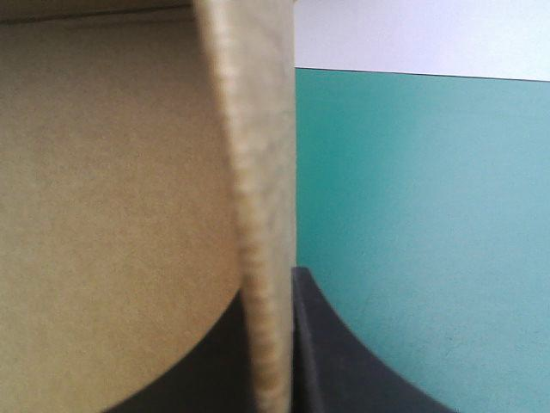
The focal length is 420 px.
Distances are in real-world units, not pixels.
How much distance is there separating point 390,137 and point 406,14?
202 mm

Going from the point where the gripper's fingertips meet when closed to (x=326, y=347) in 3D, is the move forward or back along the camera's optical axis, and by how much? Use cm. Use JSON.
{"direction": "back", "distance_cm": 4.4}

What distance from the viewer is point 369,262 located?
0.439 m

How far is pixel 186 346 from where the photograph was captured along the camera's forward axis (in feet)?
0.590

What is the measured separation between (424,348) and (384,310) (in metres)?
0.047

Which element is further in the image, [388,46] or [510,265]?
[388,46]

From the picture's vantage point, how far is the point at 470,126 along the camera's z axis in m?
0.484

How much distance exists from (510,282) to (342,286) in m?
0.153

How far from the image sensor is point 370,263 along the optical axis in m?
0.438

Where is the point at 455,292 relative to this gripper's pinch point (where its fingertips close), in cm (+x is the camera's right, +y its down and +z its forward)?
(16.9, 6.7, 27.8)

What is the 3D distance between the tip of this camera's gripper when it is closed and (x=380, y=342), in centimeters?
31.4

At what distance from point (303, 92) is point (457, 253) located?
0.973ft

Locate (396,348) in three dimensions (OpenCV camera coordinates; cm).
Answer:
(11.2, 14.9, 39.2)

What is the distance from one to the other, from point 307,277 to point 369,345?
12.77 inches

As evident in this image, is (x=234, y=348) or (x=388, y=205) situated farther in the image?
(x=388, y=205)

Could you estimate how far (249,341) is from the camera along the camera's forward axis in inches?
3.19

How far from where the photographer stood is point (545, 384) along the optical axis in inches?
13.54

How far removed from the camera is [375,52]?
58.6 centimetres

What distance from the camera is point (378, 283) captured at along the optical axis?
0.426 m

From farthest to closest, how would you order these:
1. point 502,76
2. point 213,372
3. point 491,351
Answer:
point 502,76 → point 491,351 → point 213,372

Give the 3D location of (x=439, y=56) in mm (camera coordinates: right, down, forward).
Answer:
(213, -167, 551)

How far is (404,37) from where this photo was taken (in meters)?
0.579

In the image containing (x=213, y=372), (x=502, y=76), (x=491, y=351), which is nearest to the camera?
(x=213, y=372)

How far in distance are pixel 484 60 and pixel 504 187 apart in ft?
0.597

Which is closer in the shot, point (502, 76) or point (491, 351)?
point (491, 351)

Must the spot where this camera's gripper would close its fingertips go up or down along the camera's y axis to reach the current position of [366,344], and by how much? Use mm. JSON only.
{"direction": "down", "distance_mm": 116}

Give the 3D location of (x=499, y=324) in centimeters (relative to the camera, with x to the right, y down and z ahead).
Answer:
(19.8, 12.1, 37.5)
